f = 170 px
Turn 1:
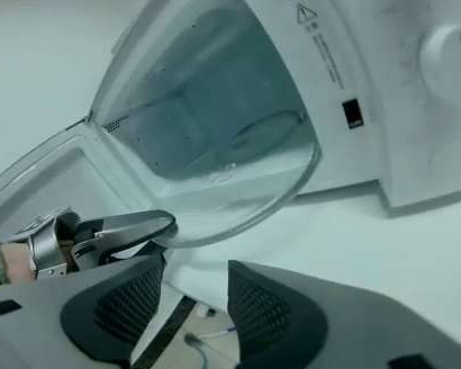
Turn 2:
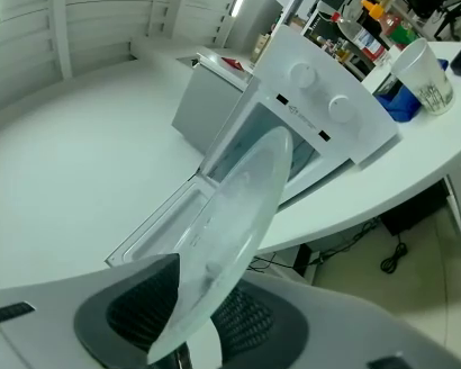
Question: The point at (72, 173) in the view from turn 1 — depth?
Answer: roughly 209 mm

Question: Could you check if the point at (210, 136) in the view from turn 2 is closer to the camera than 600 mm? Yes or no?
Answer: no

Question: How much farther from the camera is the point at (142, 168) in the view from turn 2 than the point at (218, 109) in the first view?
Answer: 568 mm

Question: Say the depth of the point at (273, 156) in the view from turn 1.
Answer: roughly 228 mm

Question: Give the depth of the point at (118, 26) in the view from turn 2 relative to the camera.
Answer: roughly 1198 mm

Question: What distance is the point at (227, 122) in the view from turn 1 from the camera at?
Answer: roughly 442 mm

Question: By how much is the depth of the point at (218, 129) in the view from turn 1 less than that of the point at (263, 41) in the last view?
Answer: 1999 mm

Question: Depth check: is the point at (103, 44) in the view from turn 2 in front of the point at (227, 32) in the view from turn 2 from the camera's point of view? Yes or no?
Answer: yes

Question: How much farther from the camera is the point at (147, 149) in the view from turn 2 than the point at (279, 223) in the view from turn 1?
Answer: 887 mm

